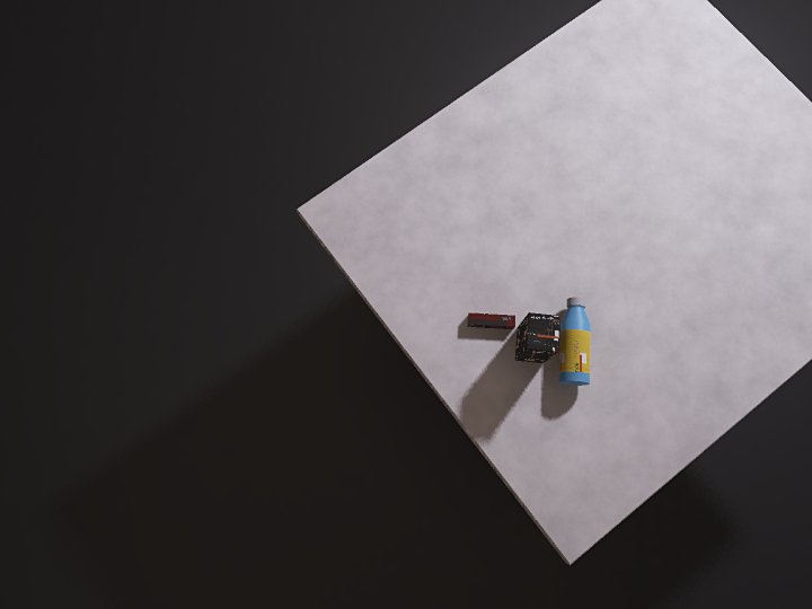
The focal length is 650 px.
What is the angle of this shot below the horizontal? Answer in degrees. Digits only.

76

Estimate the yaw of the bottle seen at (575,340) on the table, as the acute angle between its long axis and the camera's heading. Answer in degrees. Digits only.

5

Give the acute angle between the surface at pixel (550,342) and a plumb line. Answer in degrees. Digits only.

90

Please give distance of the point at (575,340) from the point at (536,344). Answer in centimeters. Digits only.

9.9

